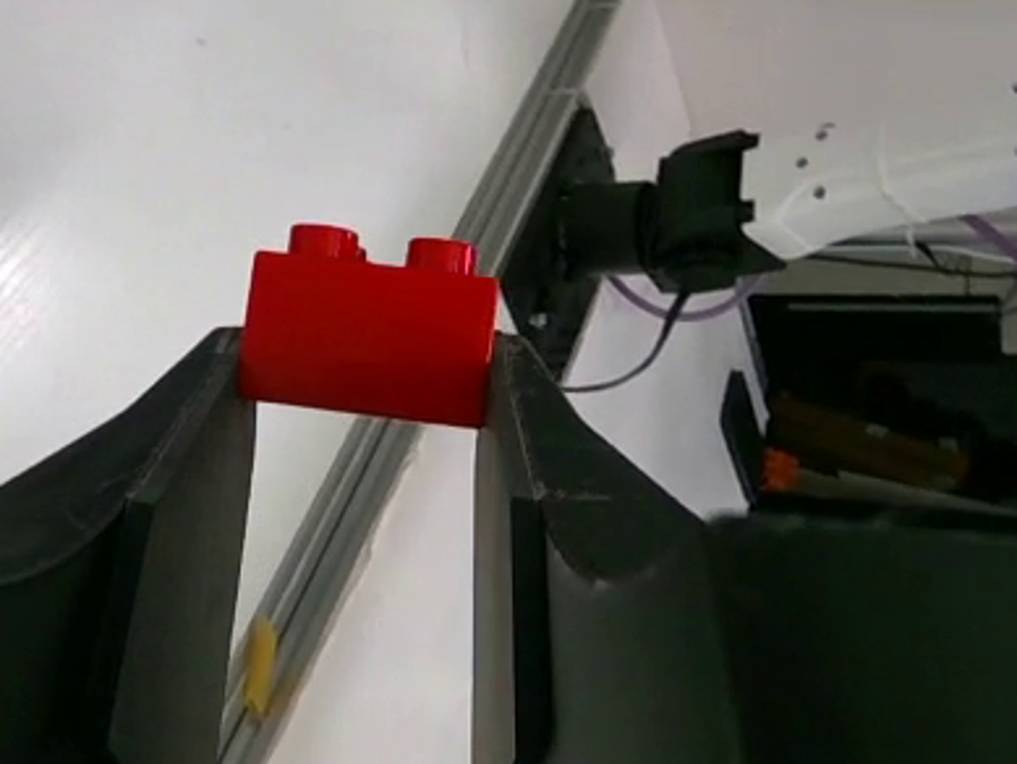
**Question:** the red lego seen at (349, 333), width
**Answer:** 1.9 centimetres.

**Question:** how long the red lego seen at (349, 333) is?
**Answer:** 3.1 centimetres.

